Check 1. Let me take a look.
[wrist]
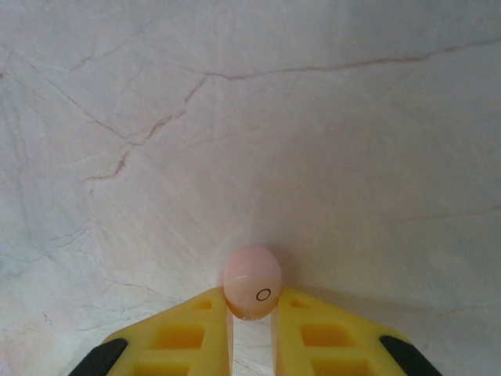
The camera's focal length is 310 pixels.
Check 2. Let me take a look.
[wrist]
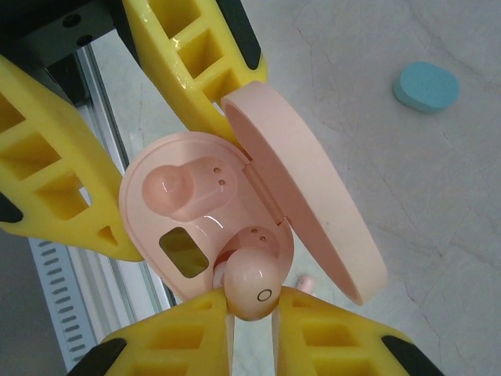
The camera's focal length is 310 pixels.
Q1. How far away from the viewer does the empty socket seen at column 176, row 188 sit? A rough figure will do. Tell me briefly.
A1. The empty socket seen at column 176, row 188 is at a depth of 0.09 m.

